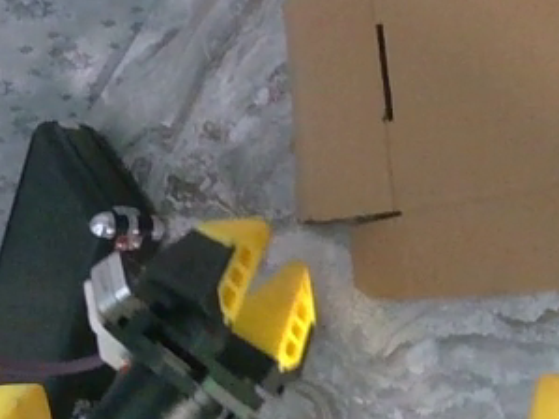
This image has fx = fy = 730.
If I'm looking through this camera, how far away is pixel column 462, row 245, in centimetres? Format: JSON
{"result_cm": 38.0}
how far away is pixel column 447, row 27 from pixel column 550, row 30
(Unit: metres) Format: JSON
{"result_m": 0.064}
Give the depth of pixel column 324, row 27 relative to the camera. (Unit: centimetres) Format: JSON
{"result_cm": 46.3}
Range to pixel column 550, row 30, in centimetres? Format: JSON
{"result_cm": 34.4}
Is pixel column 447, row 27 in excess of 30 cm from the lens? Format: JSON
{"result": true}
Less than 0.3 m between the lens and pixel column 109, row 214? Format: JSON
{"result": false}
